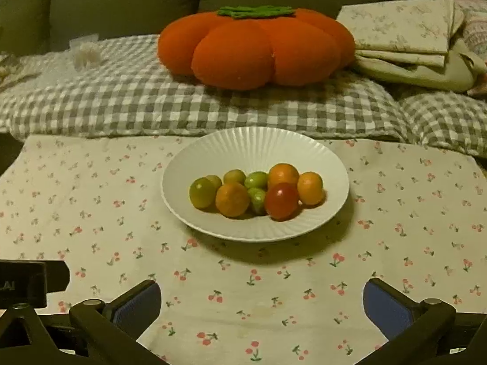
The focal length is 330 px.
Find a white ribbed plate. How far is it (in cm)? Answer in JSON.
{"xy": [254, 146], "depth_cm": 45.1}
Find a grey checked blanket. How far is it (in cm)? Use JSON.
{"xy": [130, 98], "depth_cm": 52.2}
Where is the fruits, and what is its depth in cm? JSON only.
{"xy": [258, 190], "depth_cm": 37.2}
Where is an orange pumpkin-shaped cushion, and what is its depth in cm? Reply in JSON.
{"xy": [256, 47], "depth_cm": 46.6}
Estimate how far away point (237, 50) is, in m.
0.464
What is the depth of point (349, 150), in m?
0.474
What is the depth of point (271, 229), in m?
0.334
